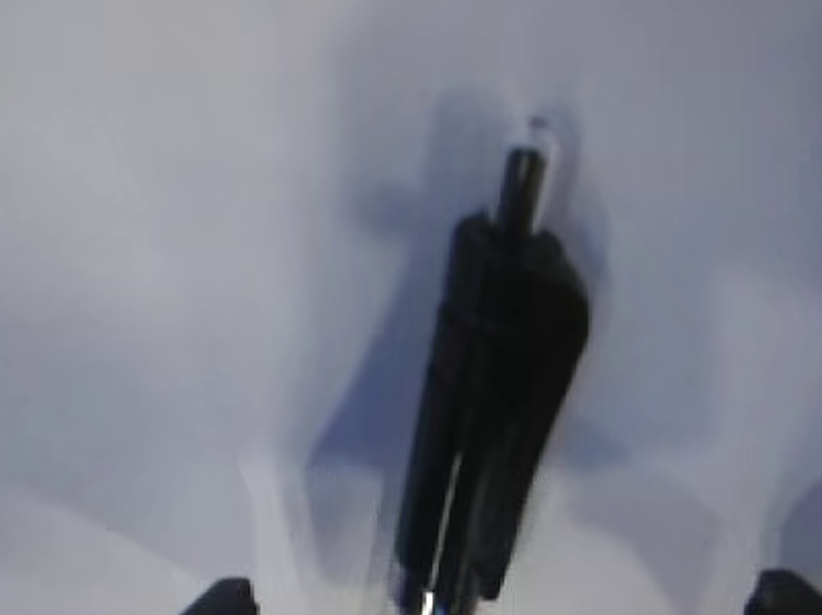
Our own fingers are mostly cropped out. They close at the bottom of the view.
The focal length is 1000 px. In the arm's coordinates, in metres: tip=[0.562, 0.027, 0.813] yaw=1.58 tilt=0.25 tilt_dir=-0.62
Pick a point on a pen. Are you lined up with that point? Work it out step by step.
Pen: at (470, 497)
Going straight down, the gripper lands at: (496, 589)
Offset right in the image ≈ -0.004 m
Offset up in the image ≈ 0.015 m
Image right, in the arm's axes = (cos(yaw), sin(yaw)) = (cos(1.58), sin(1.58)) = (-0.009, 1.000)
Image up, in the arm's axes = (-sin(yaw), cos(yaw)) = (-1.000, -0.009)
Move = offset right · image right + offset up · image up = -0.004 · (-0.009, 1.000) + 0.015 · (-1.000, -0.009) = (-0.015, -0.004) m
Goal = tip + move = (0.562, 0.027) + (-0.015, -0.004) = (0.547, 0.023) m
Distance to move = √((-0.015)² + (-0.004)²) = 0.016 m
Lined up (within 0.02 m)? 0.016 < 0.02, so yes
